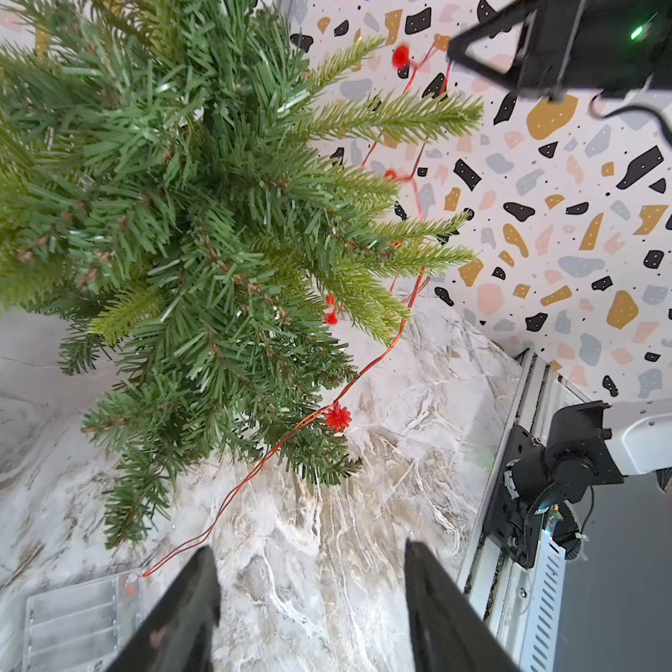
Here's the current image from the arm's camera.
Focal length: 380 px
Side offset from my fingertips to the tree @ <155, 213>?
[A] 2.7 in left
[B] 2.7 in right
[A] 2.7 in left
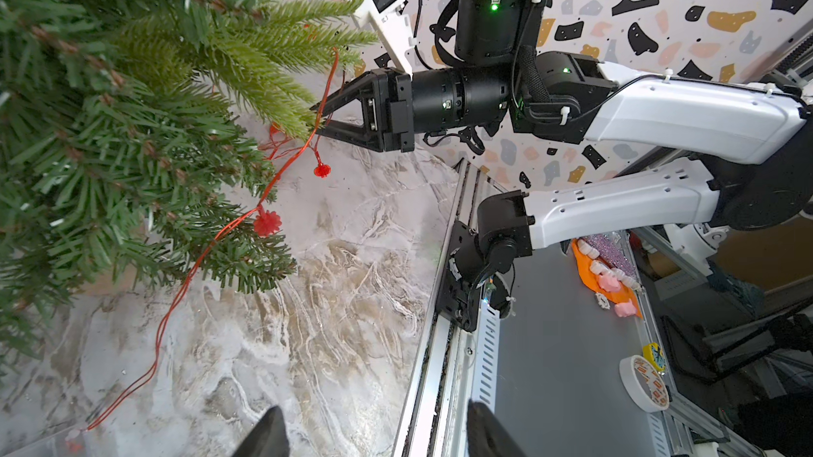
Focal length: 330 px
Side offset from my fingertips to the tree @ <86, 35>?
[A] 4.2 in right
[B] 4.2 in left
[B] 4.2 in left
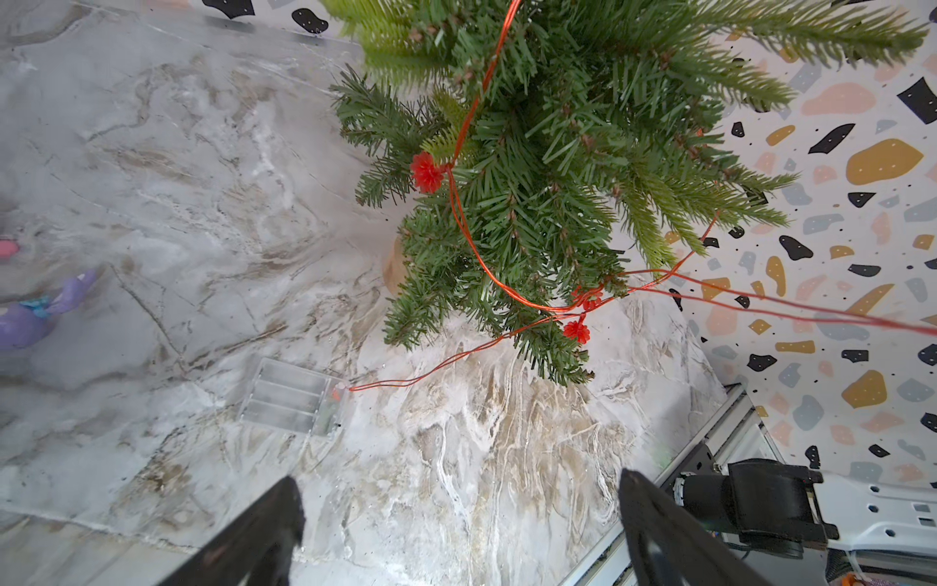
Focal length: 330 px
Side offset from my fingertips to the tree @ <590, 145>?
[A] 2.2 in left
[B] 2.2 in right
[B] 2.2 in right
